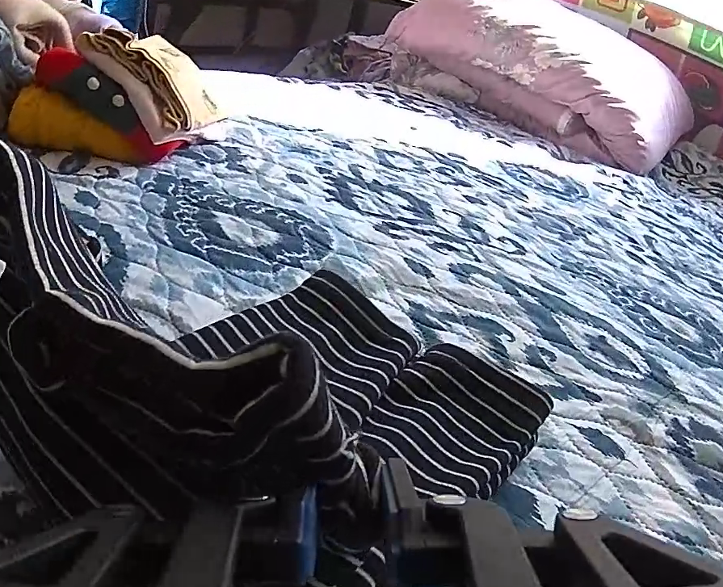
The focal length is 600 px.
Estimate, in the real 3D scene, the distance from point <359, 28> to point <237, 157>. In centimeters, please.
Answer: About 172 centimeters, straight-line.
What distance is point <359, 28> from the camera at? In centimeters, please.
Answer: 216 centimeters, roughly.
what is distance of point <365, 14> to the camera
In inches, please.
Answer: Somewhere near 83 inches.
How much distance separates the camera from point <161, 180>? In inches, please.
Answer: Its depth is about 23 inches.
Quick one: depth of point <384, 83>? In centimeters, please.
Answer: Maybe 129 centimeters.
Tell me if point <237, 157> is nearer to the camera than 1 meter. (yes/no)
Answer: yes
